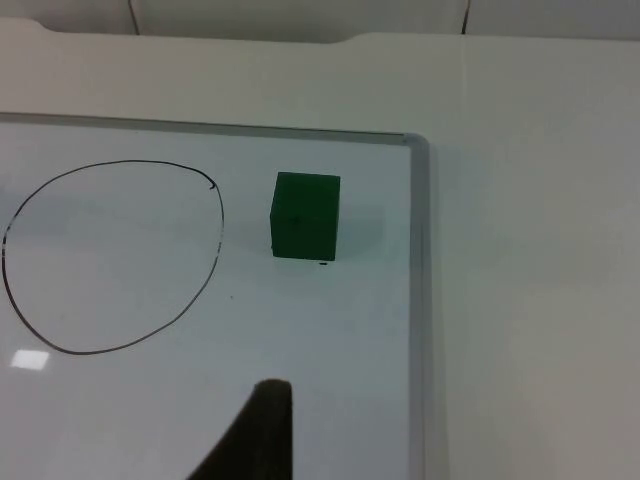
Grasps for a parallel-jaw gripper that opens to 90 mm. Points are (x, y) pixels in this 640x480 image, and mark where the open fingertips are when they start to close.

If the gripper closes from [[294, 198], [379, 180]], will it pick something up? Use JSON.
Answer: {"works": false, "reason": "finger_hits_object"}

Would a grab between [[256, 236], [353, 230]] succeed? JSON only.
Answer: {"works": true}

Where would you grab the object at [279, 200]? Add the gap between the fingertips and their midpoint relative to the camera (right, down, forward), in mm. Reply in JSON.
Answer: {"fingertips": [[262, 219], [352, 224]], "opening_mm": 72, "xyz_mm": [-9, -28, 487]}

